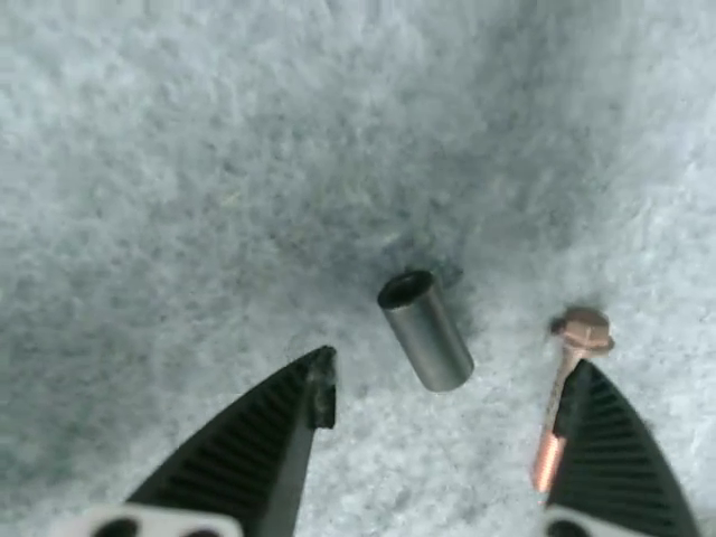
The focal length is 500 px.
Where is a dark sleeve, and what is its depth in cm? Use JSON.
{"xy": [424, 329], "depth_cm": 14.5}
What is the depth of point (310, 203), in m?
0.135
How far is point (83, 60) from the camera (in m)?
0.109
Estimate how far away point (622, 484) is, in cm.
8.2
